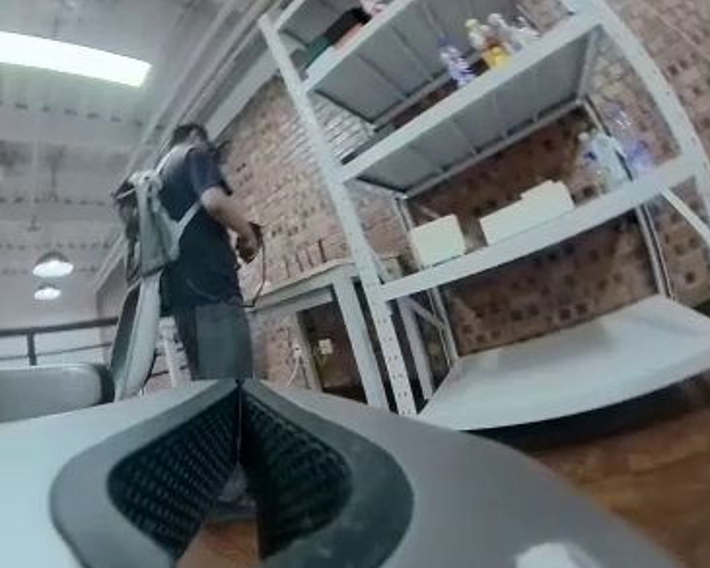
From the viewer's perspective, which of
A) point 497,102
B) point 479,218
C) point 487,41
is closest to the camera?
point 487,41

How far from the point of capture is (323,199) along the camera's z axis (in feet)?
5.75

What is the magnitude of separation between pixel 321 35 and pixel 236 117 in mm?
1512

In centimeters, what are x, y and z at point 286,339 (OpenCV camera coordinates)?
(-46.0, 39.6, 203.1)

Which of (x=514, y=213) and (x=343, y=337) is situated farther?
(x=343, y=337)

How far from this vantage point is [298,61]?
1.70 metres

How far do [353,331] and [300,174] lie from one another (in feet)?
3.93

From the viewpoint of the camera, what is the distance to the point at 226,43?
59.51 inches

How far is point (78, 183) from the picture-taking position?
2332 millimetres

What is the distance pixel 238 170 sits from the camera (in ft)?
6.95

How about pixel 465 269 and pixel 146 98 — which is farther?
pixel 146 98

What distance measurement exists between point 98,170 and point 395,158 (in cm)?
344.1

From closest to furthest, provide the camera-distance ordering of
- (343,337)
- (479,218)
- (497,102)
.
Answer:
(497,102), (479,218), (343,337)

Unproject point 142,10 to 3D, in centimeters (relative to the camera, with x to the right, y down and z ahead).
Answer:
(-128.0, -189.0, 112.9)

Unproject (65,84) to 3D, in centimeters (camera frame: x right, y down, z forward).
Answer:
(-221.5, -163.4, 125.6)

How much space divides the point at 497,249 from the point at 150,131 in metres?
2.75

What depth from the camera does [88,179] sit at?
7.768 feet

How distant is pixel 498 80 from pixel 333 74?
61.6 cm

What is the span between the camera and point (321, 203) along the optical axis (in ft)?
5.77

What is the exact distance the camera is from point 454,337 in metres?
1.46

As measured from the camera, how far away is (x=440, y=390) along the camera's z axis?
3.637ft

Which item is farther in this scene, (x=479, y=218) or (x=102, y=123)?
(x=102, y=123)

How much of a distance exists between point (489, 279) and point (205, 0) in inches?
96.92
